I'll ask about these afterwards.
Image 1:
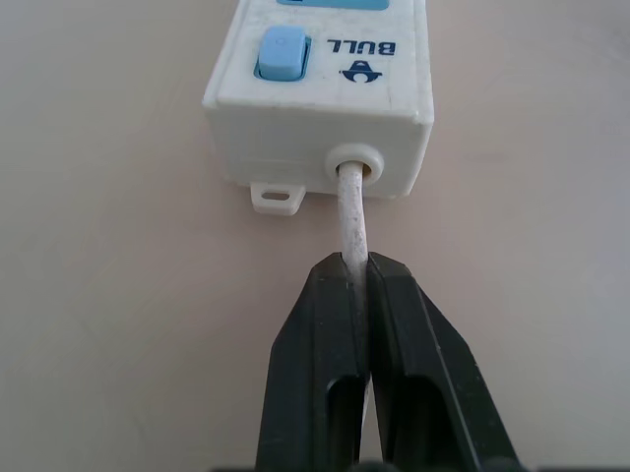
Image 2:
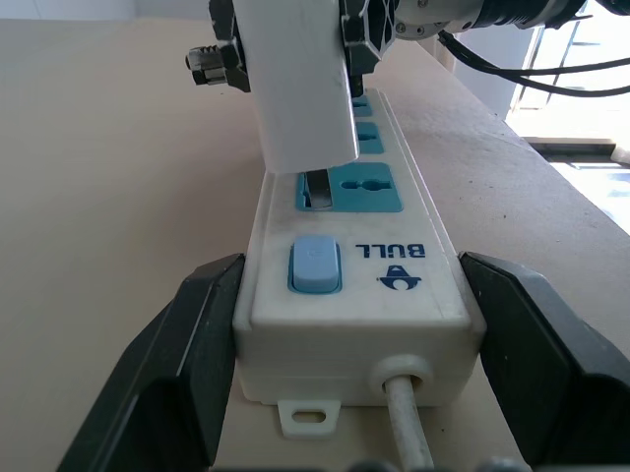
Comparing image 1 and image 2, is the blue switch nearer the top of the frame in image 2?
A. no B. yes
A.
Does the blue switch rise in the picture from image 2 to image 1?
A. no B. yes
B.
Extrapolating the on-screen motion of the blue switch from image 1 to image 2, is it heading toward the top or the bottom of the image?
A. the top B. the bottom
B.
